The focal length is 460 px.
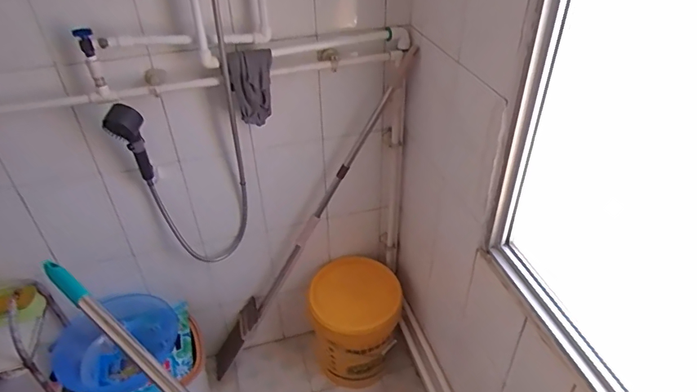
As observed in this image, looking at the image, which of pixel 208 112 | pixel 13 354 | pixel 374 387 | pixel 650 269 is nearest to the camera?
pixel 650 269

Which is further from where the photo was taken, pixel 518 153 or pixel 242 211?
pixel 242 211

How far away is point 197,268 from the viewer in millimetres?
1347

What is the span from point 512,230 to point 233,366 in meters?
1.112

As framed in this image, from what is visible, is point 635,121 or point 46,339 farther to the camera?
point 46,339

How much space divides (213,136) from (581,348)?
0.956 metres

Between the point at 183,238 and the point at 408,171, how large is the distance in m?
0.682

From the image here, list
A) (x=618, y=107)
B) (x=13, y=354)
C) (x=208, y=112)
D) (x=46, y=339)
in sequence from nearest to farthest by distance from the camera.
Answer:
(x=618, y=107) < (x=208, y=112) < (x=13, y=354) < (x=46, y=339)

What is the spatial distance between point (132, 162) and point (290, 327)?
0.859 m

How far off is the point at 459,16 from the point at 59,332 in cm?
132.2

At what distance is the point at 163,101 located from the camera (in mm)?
949

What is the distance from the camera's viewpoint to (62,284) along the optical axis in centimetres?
72.0

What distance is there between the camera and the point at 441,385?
1.421 metres

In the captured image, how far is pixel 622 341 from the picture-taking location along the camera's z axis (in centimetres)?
95.9

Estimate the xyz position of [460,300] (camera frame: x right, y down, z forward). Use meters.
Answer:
(0.318, 0.297, 1.310)

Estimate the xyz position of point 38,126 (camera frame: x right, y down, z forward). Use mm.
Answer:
(-613, -136, 916)

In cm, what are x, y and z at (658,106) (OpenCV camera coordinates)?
(54.1, -15.6, 80.8)

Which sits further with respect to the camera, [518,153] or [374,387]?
[374,387]

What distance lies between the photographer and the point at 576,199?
916mm

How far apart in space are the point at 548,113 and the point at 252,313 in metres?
1.097

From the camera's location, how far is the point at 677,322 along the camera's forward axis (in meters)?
0.907

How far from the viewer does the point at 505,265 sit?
102.1 cm

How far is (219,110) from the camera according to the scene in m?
1.051
